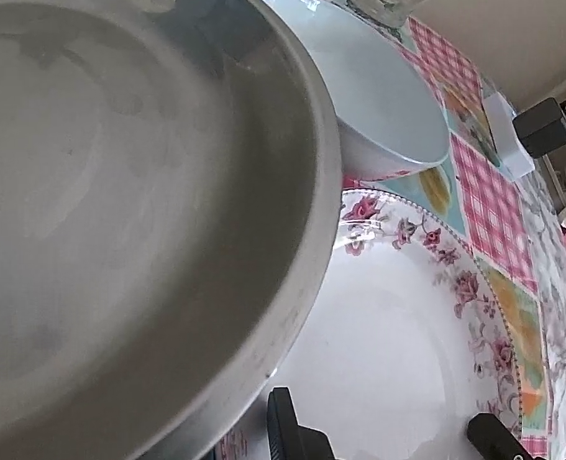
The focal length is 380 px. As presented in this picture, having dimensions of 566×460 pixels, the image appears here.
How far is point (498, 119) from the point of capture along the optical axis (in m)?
0.405

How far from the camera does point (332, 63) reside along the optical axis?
0.662ft

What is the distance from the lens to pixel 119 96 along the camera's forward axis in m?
0.117

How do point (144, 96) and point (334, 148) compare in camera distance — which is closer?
point (334, 148)

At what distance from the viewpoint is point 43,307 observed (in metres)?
0.079

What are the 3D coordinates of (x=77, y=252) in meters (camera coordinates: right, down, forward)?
(-0.054, 0.004, 0.091)

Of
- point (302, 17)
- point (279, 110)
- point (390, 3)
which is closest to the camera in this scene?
point (279, 110)

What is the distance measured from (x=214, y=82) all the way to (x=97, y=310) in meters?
0.083

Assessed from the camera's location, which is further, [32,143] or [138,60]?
[138,60]

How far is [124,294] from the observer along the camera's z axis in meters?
0.088

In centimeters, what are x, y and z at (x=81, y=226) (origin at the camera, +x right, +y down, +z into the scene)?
(-5.5, -0.3, 9.5)

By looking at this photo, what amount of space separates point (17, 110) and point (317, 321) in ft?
0.442

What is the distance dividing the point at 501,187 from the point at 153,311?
0.362 m

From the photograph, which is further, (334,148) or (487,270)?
(487,270)

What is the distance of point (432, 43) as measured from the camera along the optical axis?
17.78 inches

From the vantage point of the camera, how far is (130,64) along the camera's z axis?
0.124 meters

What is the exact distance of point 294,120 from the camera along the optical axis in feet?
0.329

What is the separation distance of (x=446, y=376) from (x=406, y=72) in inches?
6.59

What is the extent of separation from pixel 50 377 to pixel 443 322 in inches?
7.08

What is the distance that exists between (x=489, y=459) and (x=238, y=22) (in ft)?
0.720

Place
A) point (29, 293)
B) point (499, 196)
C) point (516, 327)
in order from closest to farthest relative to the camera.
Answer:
point (29, 293), point (516, 327), point (499, 196)

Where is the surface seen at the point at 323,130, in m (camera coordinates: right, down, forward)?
(0.011, -0.026, 0.096)

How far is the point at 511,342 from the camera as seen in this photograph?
18.1 centimetres
